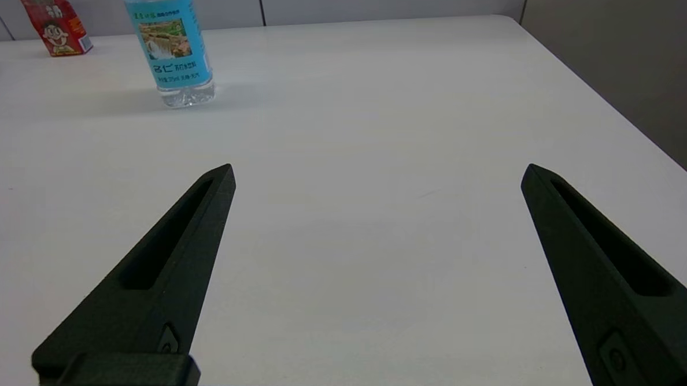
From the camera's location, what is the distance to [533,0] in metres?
0.539

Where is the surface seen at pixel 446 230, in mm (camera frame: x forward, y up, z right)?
(241, -24, 66)

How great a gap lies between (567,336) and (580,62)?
55.8 centimetres

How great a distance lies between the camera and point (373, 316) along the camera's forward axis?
0.200 metres

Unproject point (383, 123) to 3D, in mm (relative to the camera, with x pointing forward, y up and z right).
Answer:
(340, 63, 36)

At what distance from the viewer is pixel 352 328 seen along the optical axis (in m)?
0.196

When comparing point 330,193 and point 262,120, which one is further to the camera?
point 262,120

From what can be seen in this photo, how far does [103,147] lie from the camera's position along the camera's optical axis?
341 mm

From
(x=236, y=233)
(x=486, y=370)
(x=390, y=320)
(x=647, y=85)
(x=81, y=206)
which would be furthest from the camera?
(x=647, y=85)

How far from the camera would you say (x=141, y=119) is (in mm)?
376

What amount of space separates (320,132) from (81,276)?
20.7cm

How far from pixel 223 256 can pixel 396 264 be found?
0.357 ft

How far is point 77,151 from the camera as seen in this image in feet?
1.112

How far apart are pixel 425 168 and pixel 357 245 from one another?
93 mm

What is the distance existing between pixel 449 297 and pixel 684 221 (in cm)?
16.6

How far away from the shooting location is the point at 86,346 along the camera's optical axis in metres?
0.064

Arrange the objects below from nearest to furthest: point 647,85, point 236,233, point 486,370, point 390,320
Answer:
point 486,370 → point 390,320 → point 236,233 → point 647,85

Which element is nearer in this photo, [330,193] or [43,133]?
[330,193]

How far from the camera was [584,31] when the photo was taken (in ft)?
1.839

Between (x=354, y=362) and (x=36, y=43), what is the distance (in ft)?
2.230

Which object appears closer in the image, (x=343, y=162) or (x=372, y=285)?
(x=372, y=285)

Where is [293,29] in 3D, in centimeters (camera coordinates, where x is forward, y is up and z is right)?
(54.7, 24.2, -7.4)

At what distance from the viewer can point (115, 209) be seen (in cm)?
27.7
